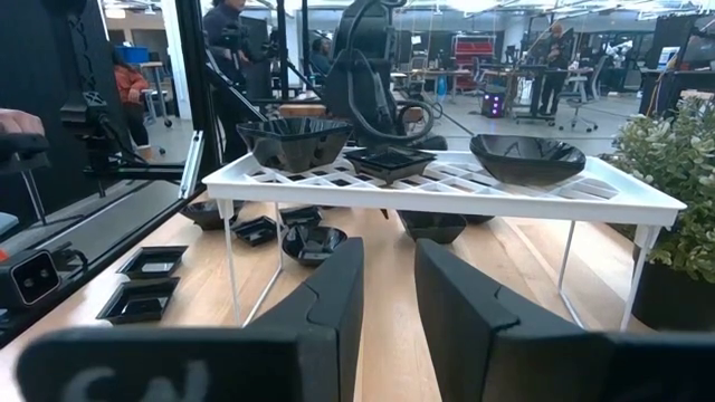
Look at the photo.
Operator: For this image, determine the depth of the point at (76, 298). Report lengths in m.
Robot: 0.394
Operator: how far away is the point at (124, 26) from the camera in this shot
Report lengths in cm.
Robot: 351.0
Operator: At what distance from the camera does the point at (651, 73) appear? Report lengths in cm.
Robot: 319.6
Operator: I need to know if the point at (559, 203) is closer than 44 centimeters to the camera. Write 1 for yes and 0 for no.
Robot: 1
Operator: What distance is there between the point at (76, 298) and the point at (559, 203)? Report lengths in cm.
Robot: 48.2
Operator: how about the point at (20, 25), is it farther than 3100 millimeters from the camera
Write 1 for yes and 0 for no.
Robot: 0
